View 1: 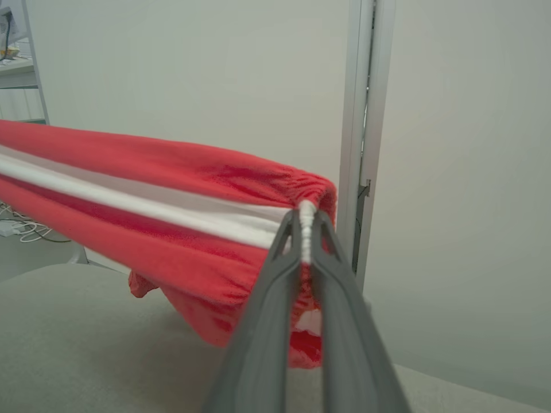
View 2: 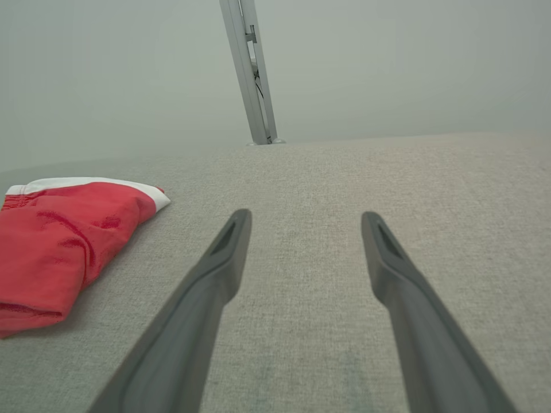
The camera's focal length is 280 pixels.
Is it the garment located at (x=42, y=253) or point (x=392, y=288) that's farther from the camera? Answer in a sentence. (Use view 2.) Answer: The more distant is the garment located at (x=42, y=253).
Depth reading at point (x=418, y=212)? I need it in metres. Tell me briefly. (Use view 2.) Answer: Estimated at 0.23 metres.
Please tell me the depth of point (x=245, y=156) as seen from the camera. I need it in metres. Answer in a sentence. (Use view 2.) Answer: The camera is 0.40 metres from point (x=245, y=156).
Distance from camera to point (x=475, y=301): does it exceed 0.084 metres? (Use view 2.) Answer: yes
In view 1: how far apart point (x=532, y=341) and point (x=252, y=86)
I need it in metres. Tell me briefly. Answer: Somewhere around 0.68 metres.
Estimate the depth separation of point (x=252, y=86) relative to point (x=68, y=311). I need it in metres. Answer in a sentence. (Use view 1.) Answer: Point (x=252, y=86) is 0.11 metres farther back.
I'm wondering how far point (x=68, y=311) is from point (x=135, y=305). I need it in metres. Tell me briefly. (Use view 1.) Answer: 0.09 metres
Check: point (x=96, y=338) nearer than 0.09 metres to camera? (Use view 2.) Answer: no
